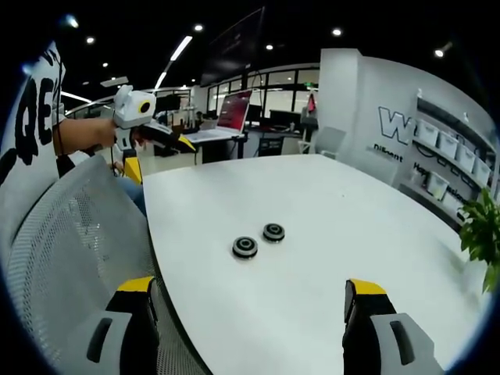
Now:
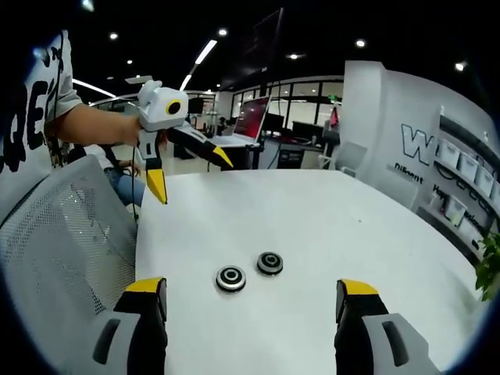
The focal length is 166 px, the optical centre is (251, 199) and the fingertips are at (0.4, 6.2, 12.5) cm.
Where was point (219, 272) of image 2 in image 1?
[234, 242]
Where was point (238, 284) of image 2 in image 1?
[252, 250]
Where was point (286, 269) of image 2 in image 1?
[287, 236]
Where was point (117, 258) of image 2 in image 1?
[133, 250]
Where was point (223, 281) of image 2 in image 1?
[239, 249]
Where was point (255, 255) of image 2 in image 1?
[260, 227]
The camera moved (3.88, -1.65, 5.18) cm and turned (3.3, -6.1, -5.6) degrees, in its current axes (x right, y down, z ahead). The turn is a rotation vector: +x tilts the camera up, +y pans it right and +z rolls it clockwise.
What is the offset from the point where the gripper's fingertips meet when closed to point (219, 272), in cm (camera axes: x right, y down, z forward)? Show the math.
Match in image 1: (234, 242)
Lens distortion: too large to triangulate
Estimated depth ~ 22.0 cm
Right of the camera ~ -4.7 cm
Down from the camera ~ 10.5 cm
Offset = (right, down, depth) - fingertips = (-4.7, 10.5, 22.0) - (0.4, 6.2, 12.5) = (-5.1, 4.3, 9.5) cm
Would closing now pinch that exact spot? no
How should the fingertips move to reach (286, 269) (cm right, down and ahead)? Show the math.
Match in image 1: (287, 236)
Lens distortion: too large to triangulate
Estimated depth ~ 26.2 cm
Right of the camera ~ 6.0 cm
Down from the camera ~ 12.0 cm
Offset = (right, down, depth) - fingertips = (6.0, 12.0, 26.2) - (0.4, 6.2, 12.5) = (5.6, 5.8, 13.7) cm
Would closing now pinch that exact spot? no
